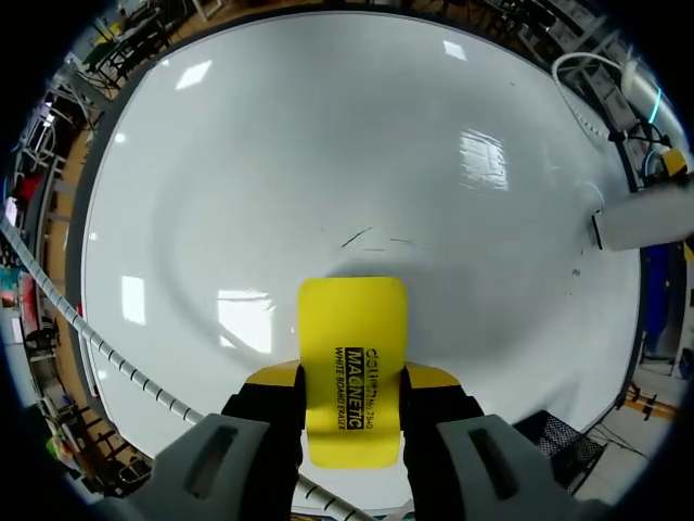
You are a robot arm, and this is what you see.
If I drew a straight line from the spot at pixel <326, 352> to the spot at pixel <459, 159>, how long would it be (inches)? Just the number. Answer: 6.1
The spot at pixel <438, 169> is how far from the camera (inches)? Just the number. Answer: 5.6
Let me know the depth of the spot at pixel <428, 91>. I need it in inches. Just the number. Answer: 5.8
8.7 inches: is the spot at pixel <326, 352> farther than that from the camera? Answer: No.
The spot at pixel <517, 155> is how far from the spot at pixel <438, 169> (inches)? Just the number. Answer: 3.6
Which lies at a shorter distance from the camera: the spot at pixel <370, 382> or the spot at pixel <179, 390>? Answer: spot at pixel <370, 382>
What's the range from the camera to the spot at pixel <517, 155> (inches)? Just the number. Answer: 5.7
